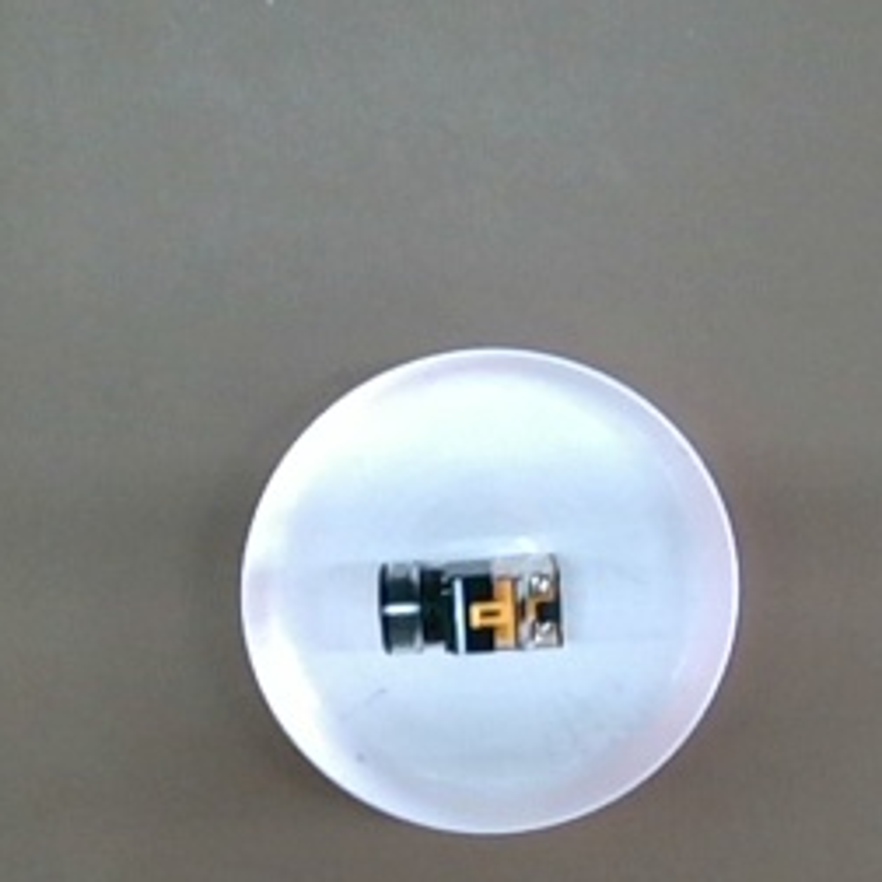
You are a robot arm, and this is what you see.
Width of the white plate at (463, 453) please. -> For the white plate at (463, 453), the width is 18.5 centimetres.
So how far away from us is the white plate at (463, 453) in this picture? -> The depth at the white plate at (463, 453) is 50.4 centimetres.
